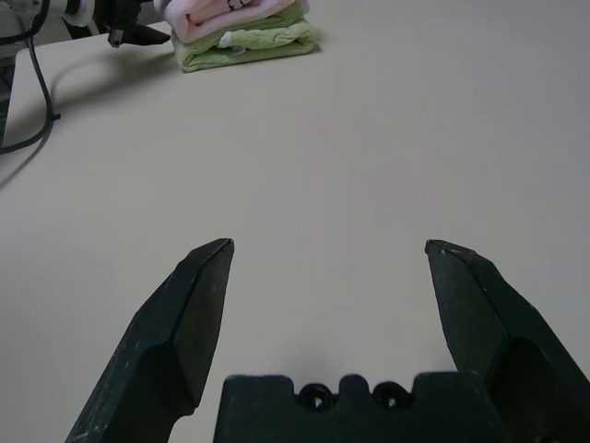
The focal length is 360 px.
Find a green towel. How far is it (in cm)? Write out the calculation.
Position in the image: (283, 34)
Endpoints: (178, 61), (308, 24)
Size in pixels = √((308 - 178)² + (61 - 24)²) = 135 px
Actual size ≈ 18.1 cm
Depth = focal length · actual size / size in pixels = 360 · 18.1 / 135 = 48.3 cm
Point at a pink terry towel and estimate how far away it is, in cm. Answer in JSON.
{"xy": [194, 18], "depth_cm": 44.8}
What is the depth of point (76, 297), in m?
0.214
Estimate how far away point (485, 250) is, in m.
0.227
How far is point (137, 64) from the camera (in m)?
0.491
